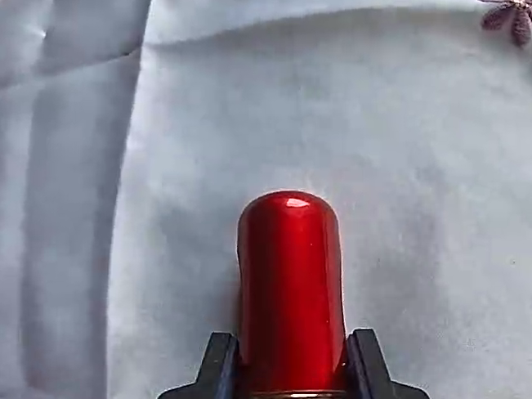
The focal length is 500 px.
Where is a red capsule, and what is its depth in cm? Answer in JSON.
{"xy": [291, 349], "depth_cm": 10.4}
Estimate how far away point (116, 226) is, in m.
0.142
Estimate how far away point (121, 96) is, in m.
0.160
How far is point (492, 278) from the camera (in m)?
0.122
